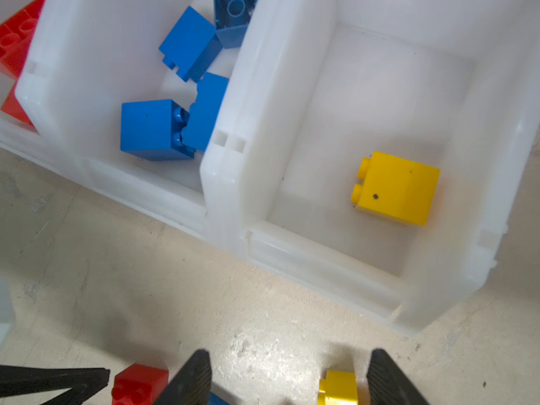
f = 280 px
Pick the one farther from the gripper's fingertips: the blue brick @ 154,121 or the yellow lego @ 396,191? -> the blue brick
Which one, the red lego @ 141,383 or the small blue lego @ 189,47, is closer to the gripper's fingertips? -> the red lego
